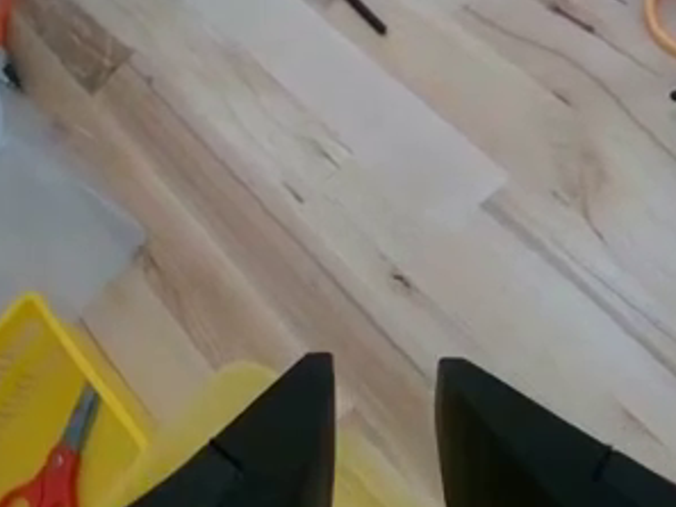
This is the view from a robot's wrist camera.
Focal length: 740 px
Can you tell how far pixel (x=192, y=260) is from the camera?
About 40.8 cm from the camera.
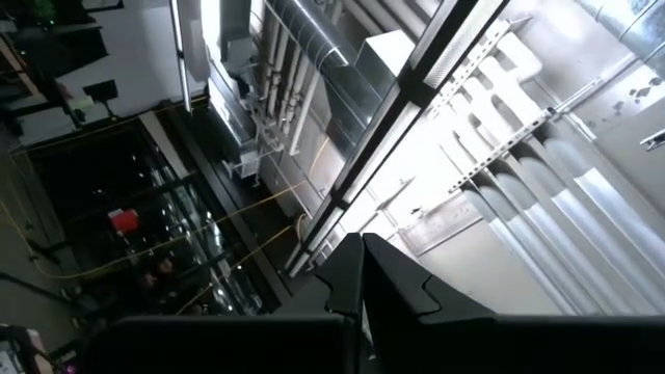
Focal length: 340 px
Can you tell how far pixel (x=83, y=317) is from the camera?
About 382.3 cm from the camera.
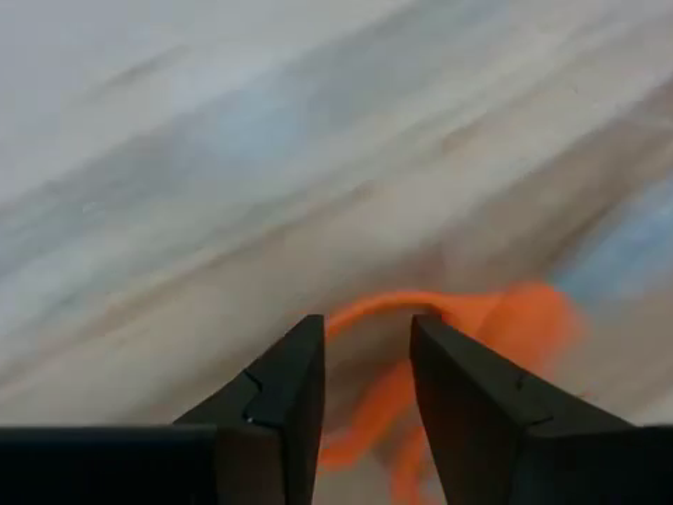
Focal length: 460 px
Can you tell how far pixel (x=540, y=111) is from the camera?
About 12.4 cm from the camera.
